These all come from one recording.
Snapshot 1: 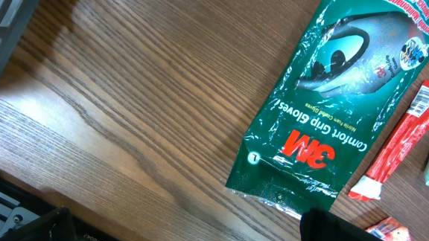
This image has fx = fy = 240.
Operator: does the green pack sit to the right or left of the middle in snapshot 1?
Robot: Right
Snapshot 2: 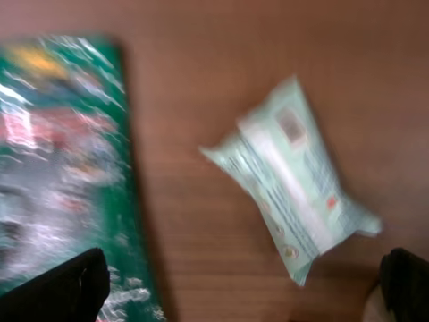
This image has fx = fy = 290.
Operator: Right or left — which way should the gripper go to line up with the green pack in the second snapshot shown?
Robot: Left
